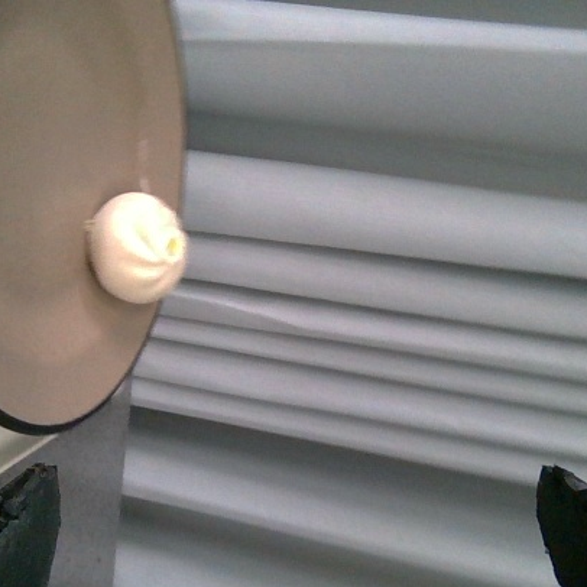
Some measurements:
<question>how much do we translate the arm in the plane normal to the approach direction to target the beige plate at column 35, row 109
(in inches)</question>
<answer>Left: 3.9 inches / up: 1.5 inches.</answer>
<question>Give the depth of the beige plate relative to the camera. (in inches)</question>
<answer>About 9.9 inches.</answer>
